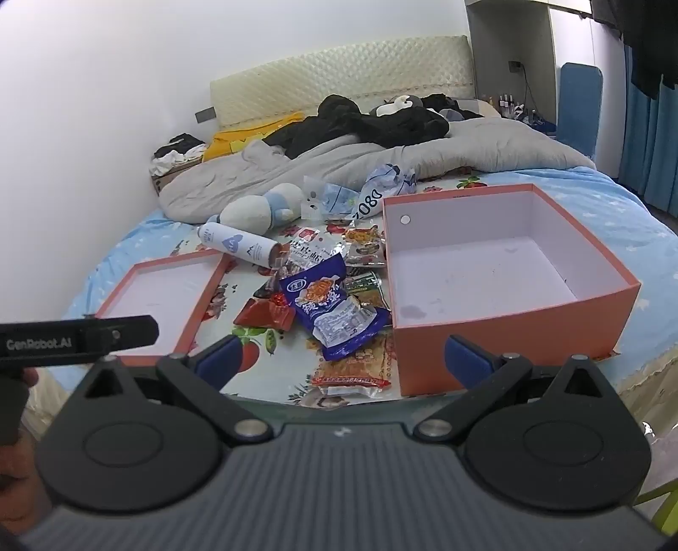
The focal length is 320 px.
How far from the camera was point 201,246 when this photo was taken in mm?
811

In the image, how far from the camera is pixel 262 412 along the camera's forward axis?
337 millimetres

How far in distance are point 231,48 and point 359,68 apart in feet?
3.082

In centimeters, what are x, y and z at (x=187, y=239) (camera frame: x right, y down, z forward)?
(-47.7, -7.0, 87.2)

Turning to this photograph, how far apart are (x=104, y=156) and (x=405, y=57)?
6.519 feet

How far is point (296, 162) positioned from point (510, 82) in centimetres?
181.6

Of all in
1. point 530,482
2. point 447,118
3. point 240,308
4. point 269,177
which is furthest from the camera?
point 447,118

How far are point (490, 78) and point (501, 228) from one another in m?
1.836

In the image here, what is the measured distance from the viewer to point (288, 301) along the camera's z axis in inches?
19.70

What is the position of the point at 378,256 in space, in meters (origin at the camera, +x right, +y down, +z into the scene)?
(0.062, -0.011, 0.561)

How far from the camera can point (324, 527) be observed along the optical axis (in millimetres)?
33

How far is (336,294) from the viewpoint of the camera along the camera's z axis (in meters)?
0.479

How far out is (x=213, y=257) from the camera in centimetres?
72.1

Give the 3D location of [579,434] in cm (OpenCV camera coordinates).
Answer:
(4.9, 3.5, 4.4)

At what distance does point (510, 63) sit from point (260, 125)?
5.971 ft

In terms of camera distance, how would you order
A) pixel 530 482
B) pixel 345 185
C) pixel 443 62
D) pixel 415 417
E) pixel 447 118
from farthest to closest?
pixel 443 62 → pixel 447 118 → pixel 345 185 → pixel 415 417 → pixel 530 482

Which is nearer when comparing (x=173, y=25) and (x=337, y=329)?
(x=337, y=329)

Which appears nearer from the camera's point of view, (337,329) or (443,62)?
(337,329)

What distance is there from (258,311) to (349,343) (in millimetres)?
171

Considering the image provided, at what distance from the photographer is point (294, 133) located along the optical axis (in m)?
1.251

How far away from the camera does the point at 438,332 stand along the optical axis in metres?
0.281

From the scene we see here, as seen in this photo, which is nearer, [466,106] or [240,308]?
[240,308]

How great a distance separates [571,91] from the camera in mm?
1267
